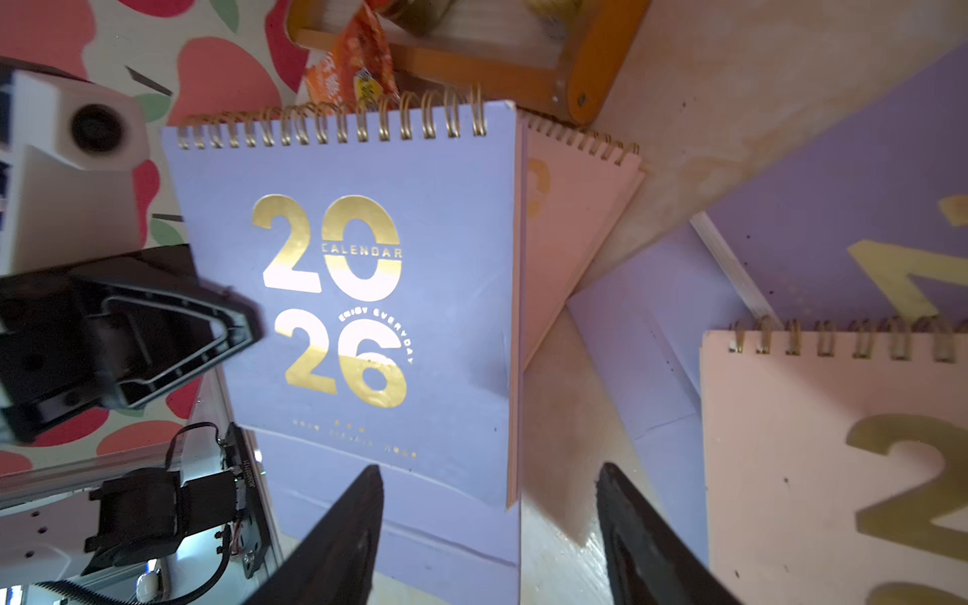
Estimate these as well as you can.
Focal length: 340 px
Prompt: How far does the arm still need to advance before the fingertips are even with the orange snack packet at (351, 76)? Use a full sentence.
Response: For the fingertips to be even with the orange snack packet at (351, 76), the arm must advance 26.9 cm.

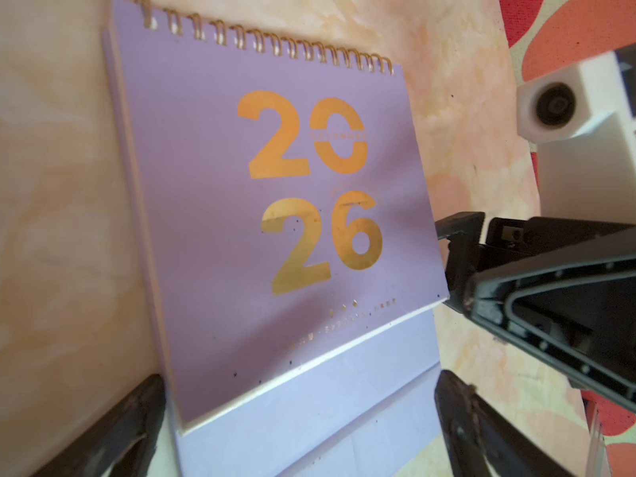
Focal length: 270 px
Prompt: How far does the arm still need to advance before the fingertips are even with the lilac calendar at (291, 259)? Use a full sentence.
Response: For the fingertips to be even with the lilac calendar at (291, 259), the arm must advance 3.4 cm.

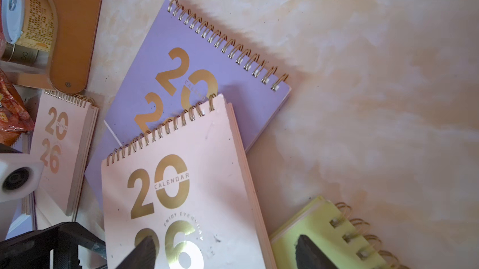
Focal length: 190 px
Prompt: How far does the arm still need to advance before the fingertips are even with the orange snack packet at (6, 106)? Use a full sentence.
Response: For the fingertips to be even with the orange snack packet at (6, 106), the arm must advance 24.4 cm.

